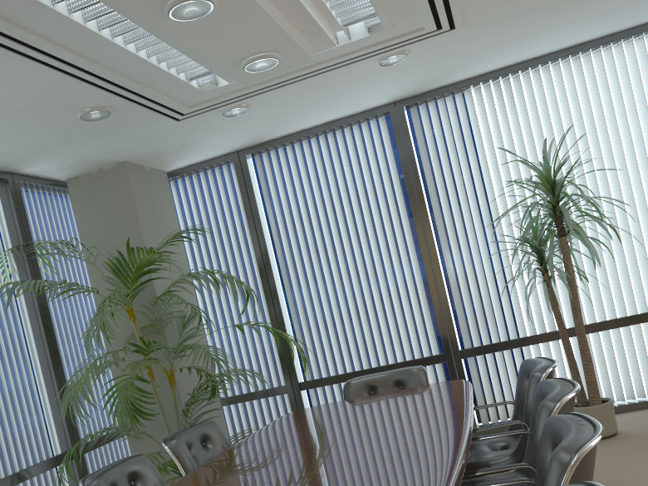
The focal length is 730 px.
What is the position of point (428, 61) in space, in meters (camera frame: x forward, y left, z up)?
(5.69, -0.77, 1.34)

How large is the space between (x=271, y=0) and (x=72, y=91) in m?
1.51

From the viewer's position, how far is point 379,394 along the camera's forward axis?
16.6ft

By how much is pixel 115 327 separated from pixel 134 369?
178cm

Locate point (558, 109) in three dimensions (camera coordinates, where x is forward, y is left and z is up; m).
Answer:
(6.39, -1.96, 1.11)

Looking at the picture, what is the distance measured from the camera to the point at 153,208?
6.63m

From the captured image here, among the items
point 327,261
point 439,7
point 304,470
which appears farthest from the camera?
point 327,261

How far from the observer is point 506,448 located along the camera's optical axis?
14.0 ft

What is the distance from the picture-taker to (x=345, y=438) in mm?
3703

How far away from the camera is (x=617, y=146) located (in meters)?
6.29

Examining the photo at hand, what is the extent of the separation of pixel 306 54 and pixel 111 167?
272cm

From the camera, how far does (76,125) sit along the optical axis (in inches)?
201

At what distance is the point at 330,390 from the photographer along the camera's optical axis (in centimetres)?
681

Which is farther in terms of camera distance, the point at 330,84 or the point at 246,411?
the point at 246,411

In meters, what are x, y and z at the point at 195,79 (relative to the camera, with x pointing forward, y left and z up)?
(4.84, 0.83, 1.05)

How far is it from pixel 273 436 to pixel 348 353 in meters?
2.65

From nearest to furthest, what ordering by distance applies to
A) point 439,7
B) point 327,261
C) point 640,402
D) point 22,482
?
point 439,7 → point 22,482 → point 640,402 → point 327,261

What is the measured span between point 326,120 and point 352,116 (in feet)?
0.79

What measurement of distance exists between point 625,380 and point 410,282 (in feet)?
6.53

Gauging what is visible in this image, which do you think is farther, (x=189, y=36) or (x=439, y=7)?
(x=439, y=7)

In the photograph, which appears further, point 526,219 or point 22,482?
point 526,219

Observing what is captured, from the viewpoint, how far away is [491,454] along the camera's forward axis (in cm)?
411

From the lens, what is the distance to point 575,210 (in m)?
5.74
